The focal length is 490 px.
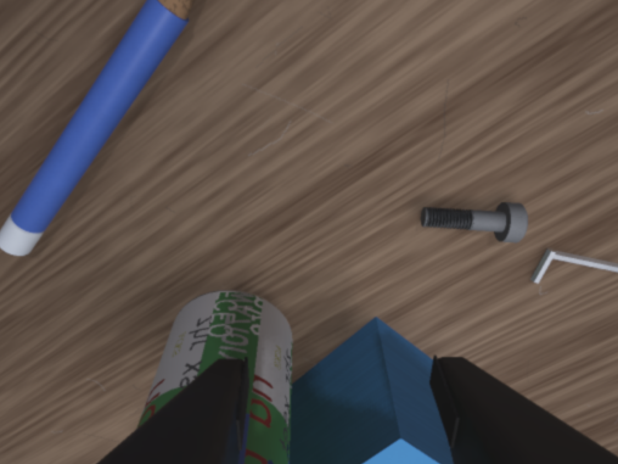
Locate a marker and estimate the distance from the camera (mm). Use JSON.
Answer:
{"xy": [95, 119], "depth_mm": 160}

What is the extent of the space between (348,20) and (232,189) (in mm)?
73

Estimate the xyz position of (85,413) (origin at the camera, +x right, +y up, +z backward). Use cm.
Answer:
(-11.3, -9.2, -24.6)

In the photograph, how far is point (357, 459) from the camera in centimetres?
17.2

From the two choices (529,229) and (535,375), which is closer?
(529,229)

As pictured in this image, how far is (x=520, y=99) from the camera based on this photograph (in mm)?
171

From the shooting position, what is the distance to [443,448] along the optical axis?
0.18m

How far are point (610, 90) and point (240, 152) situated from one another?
0.432 ft

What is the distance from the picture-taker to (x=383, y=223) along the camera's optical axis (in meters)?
0.19

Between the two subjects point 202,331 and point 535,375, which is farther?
point 535,375

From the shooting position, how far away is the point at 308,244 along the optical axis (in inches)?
7.83

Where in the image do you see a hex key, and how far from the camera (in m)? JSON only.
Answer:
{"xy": [571, 258], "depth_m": 0.200}

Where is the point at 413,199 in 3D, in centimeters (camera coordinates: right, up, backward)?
(4.0, 1.3, -18.9)

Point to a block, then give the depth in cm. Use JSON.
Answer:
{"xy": [368, 406], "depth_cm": 18.5}

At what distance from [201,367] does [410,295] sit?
0.311 feet

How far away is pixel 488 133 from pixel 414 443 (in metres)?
0.11

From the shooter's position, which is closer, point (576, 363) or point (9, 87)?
point (9, 87)

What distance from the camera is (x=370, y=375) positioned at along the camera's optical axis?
19.5 cm

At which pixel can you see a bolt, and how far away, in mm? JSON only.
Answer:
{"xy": [498, 221], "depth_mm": 182}

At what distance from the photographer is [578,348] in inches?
9.00

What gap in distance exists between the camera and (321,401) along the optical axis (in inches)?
8.26
